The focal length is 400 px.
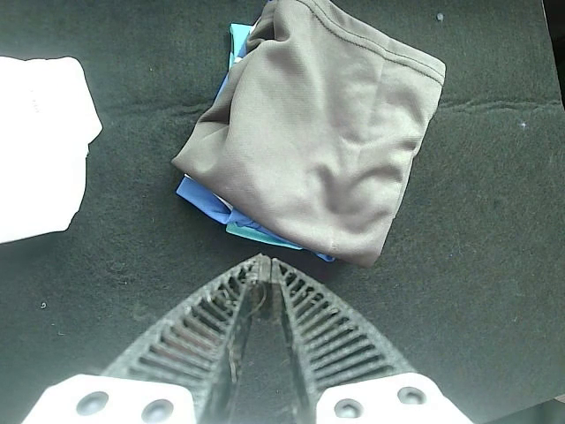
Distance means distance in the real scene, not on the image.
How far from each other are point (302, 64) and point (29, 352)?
275 millimetres

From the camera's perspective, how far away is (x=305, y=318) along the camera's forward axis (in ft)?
0.327

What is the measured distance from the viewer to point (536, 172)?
432 millimetres

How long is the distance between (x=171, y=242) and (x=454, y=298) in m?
0.267

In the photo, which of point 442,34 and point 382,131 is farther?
point 442,34

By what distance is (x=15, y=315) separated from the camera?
0.888 feet

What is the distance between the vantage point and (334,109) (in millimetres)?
300

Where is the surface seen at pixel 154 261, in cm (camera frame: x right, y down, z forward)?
(-9.3, 4.1, 30.0)

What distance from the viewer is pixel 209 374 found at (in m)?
0.081

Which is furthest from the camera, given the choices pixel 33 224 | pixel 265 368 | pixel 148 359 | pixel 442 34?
pixel 442 34

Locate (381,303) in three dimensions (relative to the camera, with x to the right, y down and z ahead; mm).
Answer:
(93, 87, 360)

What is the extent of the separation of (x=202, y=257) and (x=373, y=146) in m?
0.155

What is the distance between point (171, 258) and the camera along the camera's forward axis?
0.998 feet

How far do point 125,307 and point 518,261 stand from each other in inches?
14.78

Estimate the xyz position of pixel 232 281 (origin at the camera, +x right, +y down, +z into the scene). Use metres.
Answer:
(-0.013, 0.021, 0.115)

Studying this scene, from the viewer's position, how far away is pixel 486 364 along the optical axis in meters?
0.385

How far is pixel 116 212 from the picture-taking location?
0.297 metres

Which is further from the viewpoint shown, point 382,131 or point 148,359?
point 382,131

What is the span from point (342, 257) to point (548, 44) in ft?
1.258

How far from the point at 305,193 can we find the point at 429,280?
16.8 cm

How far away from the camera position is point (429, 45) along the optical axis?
40.8cm

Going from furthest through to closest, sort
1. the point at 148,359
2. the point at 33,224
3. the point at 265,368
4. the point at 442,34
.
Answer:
1. the point at 442,34
2. the point at 265,368
3. the point at 33,224
4. the point at 148,359

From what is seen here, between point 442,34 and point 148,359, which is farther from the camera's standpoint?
point 442,34
